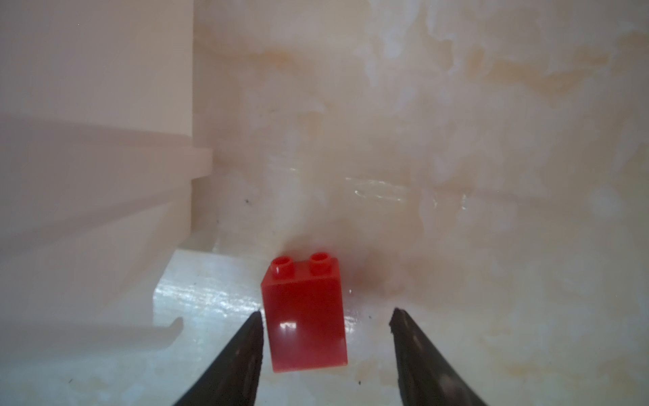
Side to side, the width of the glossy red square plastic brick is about 3.1 centimetres.
